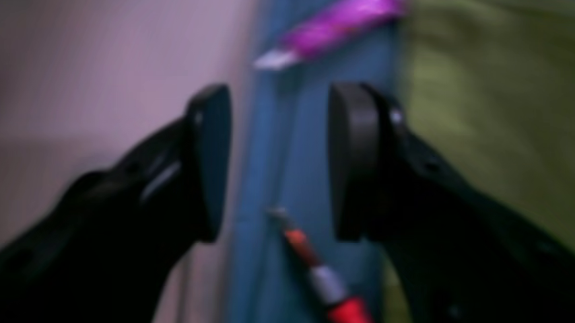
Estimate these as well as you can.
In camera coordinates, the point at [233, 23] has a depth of 9.0 inches.
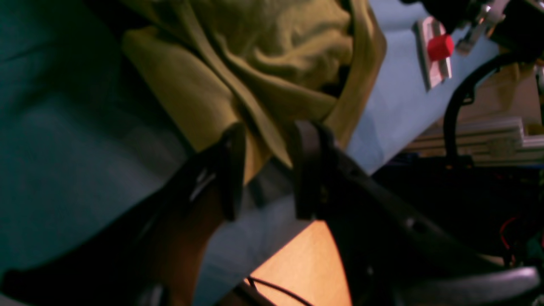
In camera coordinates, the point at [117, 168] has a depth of 5.1 inches.
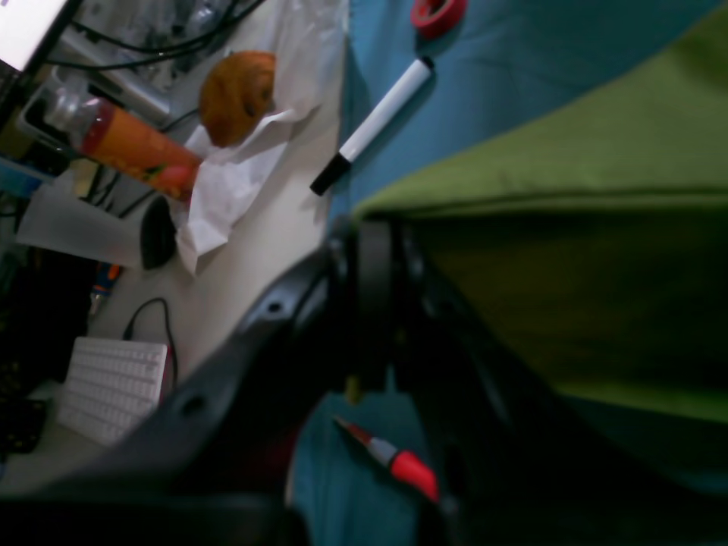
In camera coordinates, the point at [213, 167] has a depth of 17.1 inches.
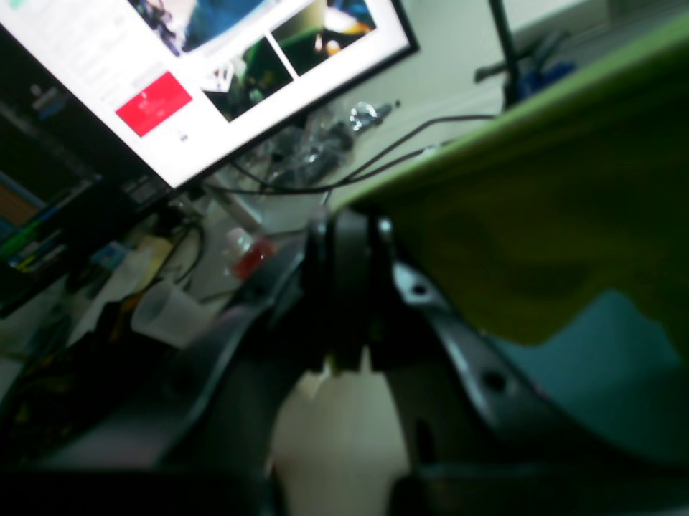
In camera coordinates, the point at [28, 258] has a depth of 26.0 inches.
